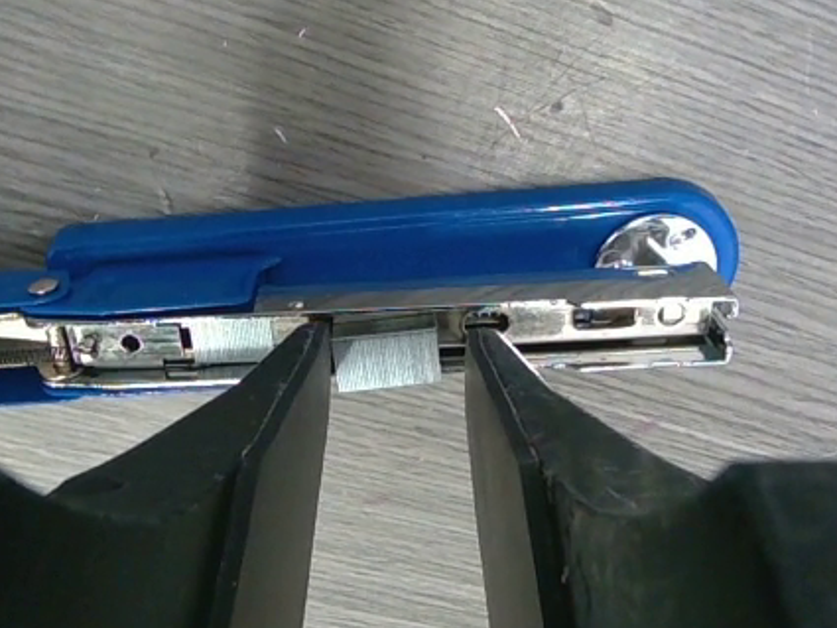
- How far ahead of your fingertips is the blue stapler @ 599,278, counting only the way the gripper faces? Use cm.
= 1.4
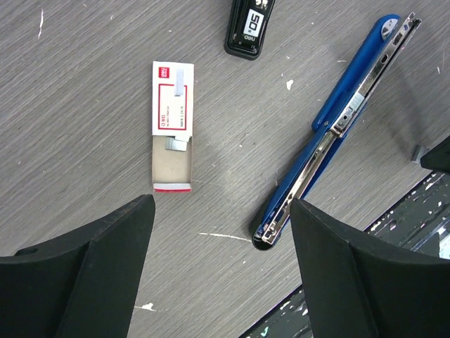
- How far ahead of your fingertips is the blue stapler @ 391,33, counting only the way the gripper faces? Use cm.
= 20.8
